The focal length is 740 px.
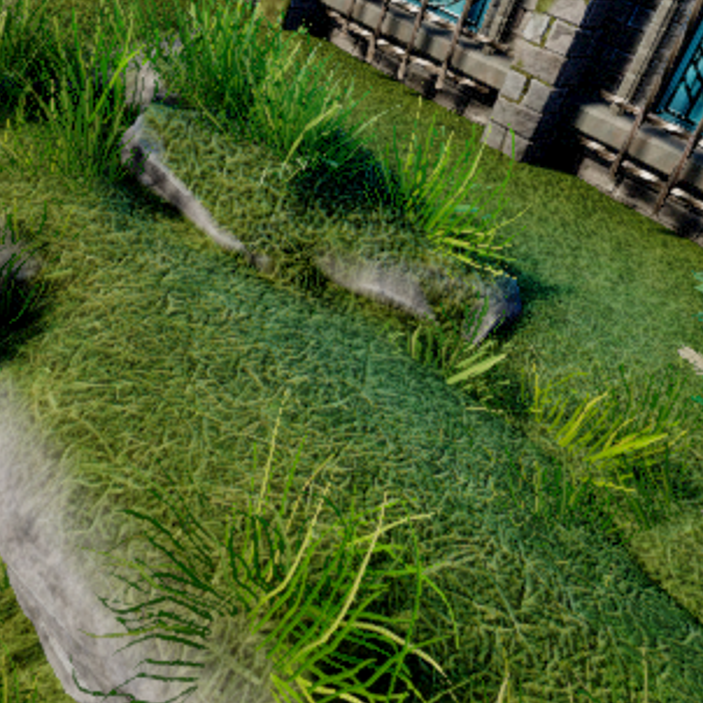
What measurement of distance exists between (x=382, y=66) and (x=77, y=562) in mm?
5810

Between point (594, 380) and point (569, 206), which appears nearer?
point (594, 380)

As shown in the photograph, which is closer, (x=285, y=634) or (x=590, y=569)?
(x=285, y=634)

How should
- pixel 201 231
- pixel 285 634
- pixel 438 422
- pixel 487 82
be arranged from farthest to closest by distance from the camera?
pixel 487 82 > pixel 201 231 > pixel 438 422 > pixel 285 634

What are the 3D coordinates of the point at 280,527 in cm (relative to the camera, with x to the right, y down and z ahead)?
(-21, 48, 229)

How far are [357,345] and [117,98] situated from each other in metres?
2.36

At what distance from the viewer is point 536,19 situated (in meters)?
5.61

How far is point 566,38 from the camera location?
5.52 m

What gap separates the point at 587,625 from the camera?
9.48 feet

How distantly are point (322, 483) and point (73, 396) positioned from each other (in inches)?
41.9

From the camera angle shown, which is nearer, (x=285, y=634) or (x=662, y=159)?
(x=285, y=634)

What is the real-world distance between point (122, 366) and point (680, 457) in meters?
2.73

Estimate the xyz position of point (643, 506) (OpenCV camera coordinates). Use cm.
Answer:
(133, 65, 374)

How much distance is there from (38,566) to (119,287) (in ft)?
4.15

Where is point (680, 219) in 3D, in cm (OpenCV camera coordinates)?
(257, -109, 593)

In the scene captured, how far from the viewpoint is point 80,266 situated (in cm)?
358

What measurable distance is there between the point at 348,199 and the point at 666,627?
8.44ft

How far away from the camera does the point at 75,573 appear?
9.16 ft

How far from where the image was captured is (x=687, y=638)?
10.2ft

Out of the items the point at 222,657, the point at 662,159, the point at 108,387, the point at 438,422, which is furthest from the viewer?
the point at 662,159

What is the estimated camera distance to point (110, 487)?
2.87m

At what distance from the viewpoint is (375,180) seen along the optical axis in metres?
4.53

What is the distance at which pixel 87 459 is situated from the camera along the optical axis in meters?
2.90
